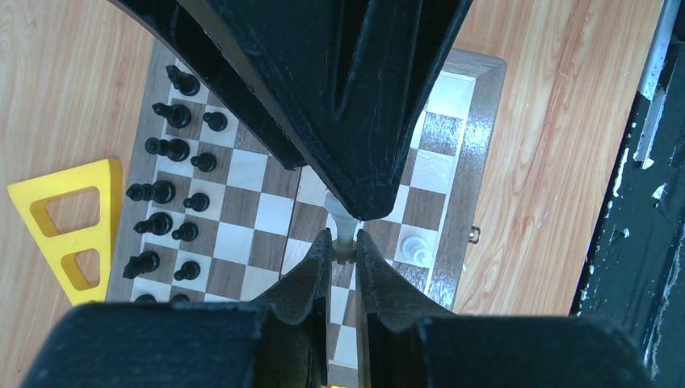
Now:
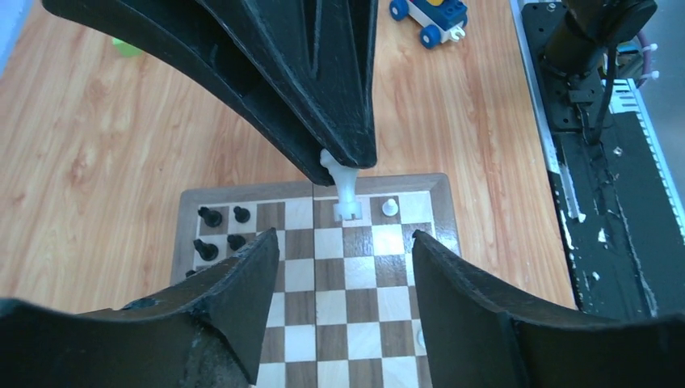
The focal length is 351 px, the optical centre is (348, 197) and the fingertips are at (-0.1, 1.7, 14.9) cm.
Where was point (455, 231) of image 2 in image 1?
[489, 137]
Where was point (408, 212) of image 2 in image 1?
[440, 100]
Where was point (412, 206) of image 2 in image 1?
[447, 93]
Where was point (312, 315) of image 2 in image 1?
[293, 189]
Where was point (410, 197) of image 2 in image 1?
[449, 80]
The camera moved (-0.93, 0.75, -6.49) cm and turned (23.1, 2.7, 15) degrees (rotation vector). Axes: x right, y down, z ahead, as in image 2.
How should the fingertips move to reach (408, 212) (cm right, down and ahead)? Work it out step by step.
In image 1: (440, 100)
Lens distortion: small, but the parallax is too slight for a reliable depth
Depth ≈ 35.8 cm
Right of the camera = (x − centre x) × depth / focal length = (408 − 348) × 35.8 / 351 = 6.1 cm
Down from the camera = (y − centre y) × depth / focal length = (212 − 197) × 35.8 / 351 = 1.5 cm
From the fingertips = (right, down, depth) − fingertips = (6.1, 1.5, 35.8) − (-0.1, 1.7, 14.9) = (6.2, -0.2, 20.9) cm
Would the fingertips close on that exact spot? no
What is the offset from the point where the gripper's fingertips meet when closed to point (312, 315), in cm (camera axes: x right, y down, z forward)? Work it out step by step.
In image 1: (293, 189)
Lens distortion: small
Corrected for the turn = (293, 189) rotated by (-23.1, -2.7, -15) degrees = (290, 355)
Disparity in y = 355 − 315 = 40 px
Pixels from centre = 355 − 197 = 158 px
Depth = (focal length × move down − pixels from centre × move ahead) / disparity = (351 × 0.75 − 158 × (-6.49)) / 40 = (263.25 − (-1025.42)) / 40 = 1288.67 / 40 = 32.2 cm
Right of the camera = (x − centre x) × depth / focal length = (312 − 348) × 32.2 / 351 = -3.3 cm
Down from the camera = (y − centre y) × depth / focal length = (315 − 197) × 32.2 / 351 = 10.8 cm
From the fingertips = (right, down, depth) − fingertips = (-3.3, 10.8, 32.2) − (-0.1, 1.7, 14.9) = (-3.2, 9.1, 17.3) cm
Would the fingertips close on that exact spot? no
